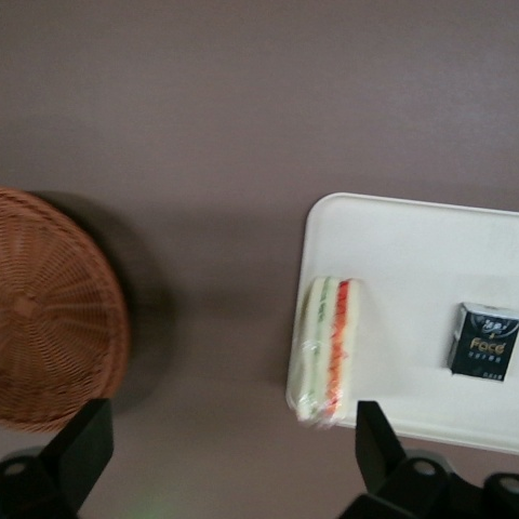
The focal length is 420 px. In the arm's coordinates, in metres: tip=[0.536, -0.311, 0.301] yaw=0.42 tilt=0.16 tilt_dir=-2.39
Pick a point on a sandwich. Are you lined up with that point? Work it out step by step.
Sandwich: pixel (324, 347)
Where the gripper would land: (298, 253)
Offset right in the picture ≈ 0.030 m
Offset up in the picture ≈ -0.085 m
Picture right, in the arm's axes = (cos(yaw), sin(yaw)) = (cos(0.42), sin(0.42)) = (0.913, 0.408)
Picture up, in the arm's axes = (-sin(yaw), cos(yaw)) = (-0.408, 0.913)
Move = offset right × picture right + offset up × picture up = 0.030 × (0.913, 0.408) + (-0.085) × (-0.408, 0.913) = (0.062, -0.065) m
Target = tip + move = (0.536, -0.311) + (0.062, -0.065) = (0.598, -0.376) m
Distance to move = √(0.062² + (-0.065)²) = 0.090 m
Lined up (within 0.02 m)? 0.090 ≥ 0.02, so no
